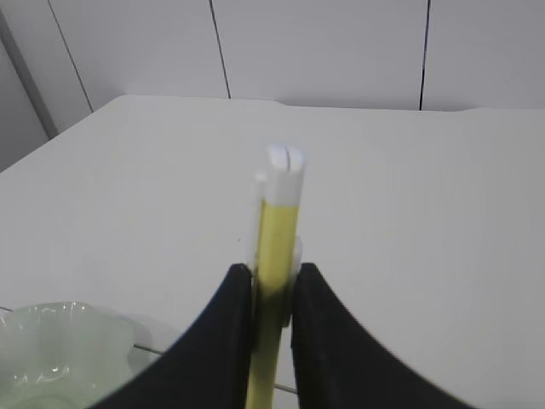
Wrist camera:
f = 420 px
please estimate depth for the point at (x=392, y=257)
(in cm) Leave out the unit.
48.3
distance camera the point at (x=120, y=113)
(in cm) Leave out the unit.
96.2
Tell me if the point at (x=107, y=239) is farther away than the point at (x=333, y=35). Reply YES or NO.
NO
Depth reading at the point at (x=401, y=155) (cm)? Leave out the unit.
65.7
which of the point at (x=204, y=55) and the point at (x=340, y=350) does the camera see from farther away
point at (x=204, y=55)
